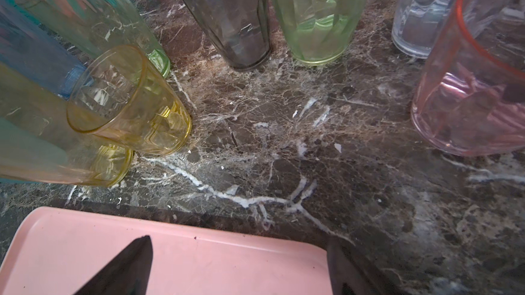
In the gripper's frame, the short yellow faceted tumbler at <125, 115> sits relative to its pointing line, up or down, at 1 inch up.
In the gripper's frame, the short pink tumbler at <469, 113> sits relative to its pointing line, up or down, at 2 inches up.
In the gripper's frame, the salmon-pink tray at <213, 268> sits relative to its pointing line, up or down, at 3 inches down.
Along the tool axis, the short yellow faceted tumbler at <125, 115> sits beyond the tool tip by 3 inches.
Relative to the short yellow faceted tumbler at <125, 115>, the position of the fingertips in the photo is lower.
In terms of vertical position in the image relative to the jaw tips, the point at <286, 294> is further down.
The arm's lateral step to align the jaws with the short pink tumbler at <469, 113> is 5 inches right.
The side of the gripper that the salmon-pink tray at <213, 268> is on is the left.
